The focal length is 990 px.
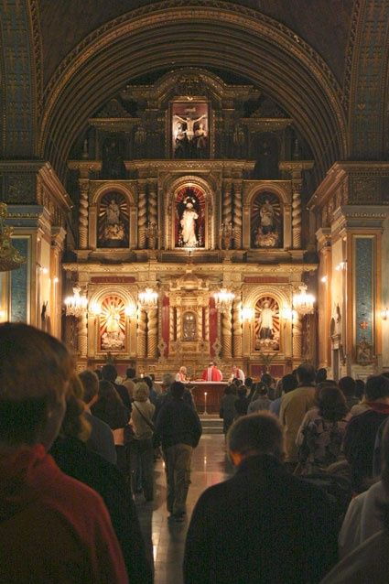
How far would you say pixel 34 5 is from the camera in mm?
27250

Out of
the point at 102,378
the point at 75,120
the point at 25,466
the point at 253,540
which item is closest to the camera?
the point at 25,466

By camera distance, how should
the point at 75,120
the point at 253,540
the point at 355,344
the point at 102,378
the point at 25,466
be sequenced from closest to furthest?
the point at 25,466 < the point at 253,540 < the point at 102,378 < the point at 355,344 < the point at 75,120

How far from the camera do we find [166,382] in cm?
1784

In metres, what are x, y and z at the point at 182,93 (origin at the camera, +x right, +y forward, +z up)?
(-0.43, 35.38, 7.08)

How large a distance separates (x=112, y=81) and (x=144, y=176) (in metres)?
3.47

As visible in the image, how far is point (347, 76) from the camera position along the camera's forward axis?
29.0 metres

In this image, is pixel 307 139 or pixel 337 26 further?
pixel 307 139

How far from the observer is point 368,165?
28406 millimetres

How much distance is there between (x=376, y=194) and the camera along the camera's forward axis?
28469 millimetres

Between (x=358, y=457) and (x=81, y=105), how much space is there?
29.1 meters

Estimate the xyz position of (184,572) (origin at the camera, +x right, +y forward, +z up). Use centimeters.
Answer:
(-4, 409, -116)

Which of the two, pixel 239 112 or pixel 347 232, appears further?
pixel 239 112

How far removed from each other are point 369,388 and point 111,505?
12.1ft

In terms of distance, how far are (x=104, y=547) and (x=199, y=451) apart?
63.6ft

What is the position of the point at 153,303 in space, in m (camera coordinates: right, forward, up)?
(-1.43, 34.31, -0.40)

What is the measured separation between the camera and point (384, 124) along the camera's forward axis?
28703 millimetres

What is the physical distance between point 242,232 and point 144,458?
884 inches

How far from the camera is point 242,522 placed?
3961 mm

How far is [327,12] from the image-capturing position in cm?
2934

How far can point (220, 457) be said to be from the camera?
66.4 feet

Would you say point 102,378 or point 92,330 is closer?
point 102,378

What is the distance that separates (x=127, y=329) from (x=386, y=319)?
417 inches
